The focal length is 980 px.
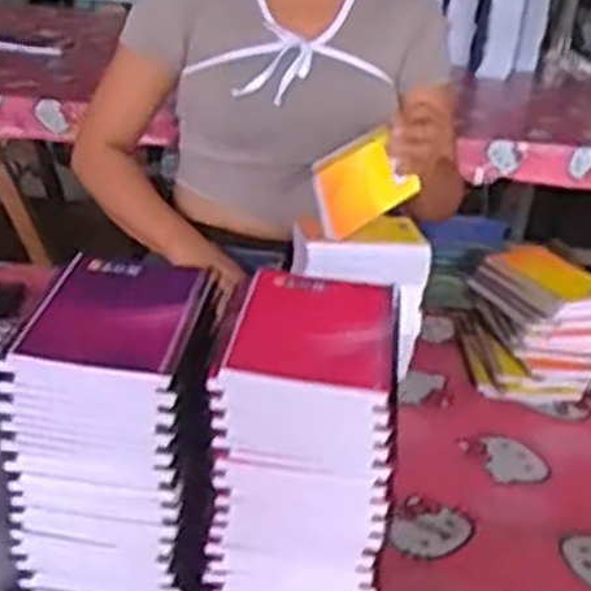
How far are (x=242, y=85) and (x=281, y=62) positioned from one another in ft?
0.18

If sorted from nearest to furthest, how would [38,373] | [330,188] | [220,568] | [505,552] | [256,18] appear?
[38,373]
[220,568]
[505,552]
[330,188]
[256,18]

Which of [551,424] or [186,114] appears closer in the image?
[551,424]

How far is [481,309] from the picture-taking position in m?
1.20

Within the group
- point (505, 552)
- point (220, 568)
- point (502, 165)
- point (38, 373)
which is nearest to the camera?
point (38, 373)

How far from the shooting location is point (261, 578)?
539mm

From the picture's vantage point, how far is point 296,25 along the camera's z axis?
1284 millimetres

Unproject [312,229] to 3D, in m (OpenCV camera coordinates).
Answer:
(0.017, -0.069, 1.035)

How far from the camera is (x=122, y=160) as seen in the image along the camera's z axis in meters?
1.33

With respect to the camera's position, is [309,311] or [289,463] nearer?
[289,463]

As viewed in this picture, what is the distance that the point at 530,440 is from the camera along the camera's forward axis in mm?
1023

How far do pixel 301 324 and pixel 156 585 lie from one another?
0.533 ft

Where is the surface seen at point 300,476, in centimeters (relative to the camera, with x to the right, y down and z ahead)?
(0.2, 9.3, 50.5)

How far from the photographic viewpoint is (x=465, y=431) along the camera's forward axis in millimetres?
1023

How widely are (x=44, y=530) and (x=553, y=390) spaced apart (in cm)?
69.1

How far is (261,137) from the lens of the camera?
1.26 metres

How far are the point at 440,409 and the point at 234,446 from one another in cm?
59.6

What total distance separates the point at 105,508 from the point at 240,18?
848mm

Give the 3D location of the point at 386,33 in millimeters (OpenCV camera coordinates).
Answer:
(116, -340, 1294)

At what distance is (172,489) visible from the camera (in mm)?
504

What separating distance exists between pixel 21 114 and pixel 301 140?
3.798 feet

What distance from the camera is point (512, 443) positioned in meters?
1.01
